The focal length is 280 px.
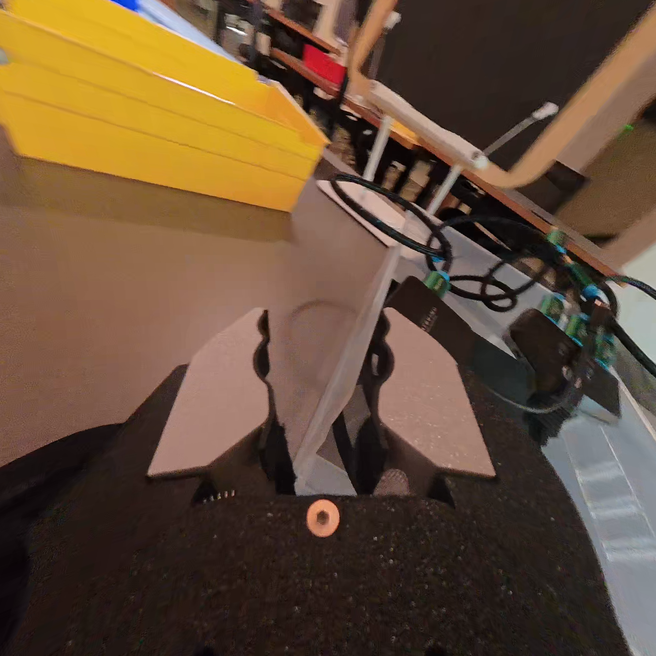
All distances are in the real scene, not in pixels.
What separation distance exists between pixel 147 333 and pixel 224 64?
40.3 centimetres

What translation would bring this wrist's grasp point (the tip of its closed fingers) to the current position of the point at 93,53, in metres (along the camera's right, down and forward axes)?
(-0.173, -0.196, 0.060)

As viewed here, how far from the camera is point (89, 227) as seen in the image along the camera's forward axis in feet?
0.749

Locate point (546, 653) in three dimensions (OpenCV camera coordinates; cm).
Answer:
(2.9, 4.4, 3.7)

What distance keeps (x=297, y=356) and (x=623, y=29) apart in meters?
0.496

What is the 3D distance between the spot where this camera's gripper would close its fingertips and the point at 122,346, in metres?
0.137

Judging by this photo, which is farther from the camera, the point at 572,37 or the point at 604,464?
the point at 572,37

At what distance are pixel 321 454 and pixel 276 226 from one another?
0.282 metres

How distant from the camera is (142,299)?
20.6 cm

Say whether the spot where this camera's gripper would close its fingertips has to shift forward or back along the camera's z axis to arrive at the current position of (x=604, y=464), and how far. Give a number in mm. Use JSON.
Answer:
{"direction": "forward", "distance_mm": 68}

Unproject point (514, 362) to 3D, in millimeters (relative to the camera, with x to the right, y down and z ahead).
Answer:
(127, 23, 187)

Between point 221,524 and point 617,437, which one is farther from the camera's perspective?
point 617,437

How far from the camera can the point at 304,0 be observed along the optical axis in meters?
2.605

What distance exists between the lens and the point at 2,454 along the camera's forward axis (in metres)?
0.125

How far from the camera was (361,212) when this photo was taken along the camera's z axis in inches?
8.77

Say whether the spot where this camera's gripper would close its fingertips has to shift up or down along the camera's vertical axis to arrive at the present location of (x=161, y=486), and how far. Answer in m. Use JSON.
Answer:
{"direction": "down", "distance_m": 0.042}

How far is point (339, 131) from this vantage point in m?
2.734

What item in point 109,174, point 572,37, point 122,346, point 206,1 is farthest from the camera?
point 206,1

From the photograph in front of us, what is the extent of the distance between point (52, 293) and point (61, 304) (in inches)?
0.46

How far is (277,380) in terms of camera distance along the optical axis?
0.693 feet

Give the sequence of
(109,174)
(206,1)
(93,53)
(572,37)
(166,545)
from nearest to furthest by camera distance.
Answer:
1. (166,545)
2. (93,53)
3. (109,174)
4. (572,37)
5. (206,1)

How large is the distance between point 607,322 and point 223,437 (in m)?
0.247

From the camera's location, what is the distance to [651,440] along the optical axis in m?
0.190

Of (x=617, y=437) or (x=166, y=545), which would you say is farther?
(x=617, y=437)

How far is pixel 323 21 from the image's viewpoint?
2610mm

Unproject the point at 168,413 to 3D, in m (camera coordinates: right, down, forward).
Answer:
(-0.043, 0.023, 0.074)

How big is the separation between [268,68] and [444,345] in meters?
2.774
